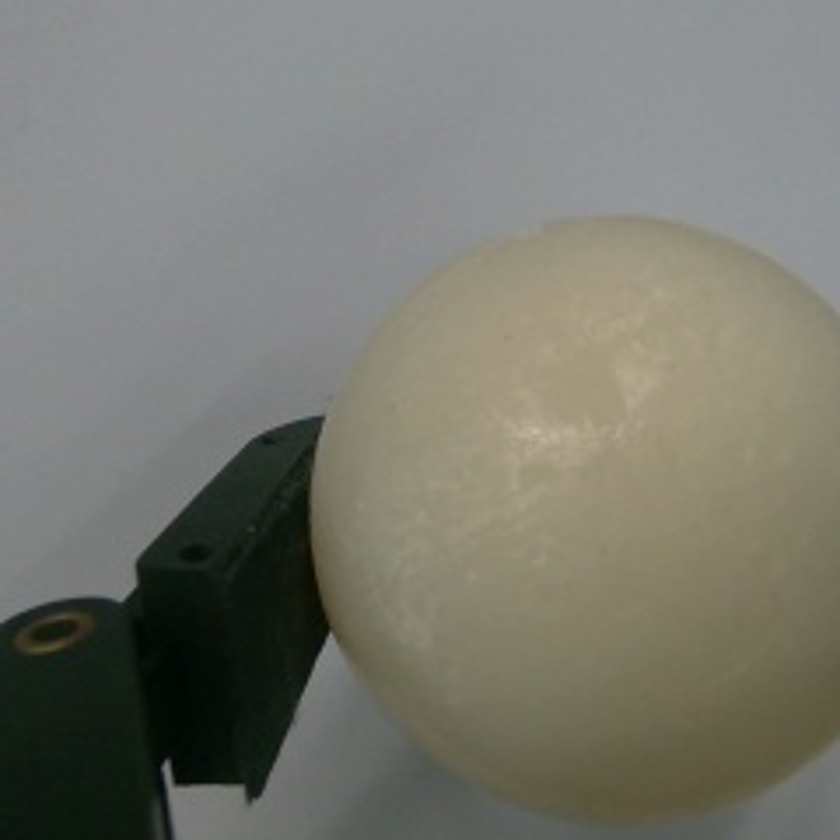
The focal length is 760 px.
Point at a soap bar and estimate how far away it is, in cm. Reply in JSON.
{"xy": [617, 488], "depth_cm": 6.4}
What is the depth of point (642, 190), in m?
0.184
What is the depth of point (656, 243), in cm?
7.5
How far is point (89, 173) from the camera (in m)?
0.183
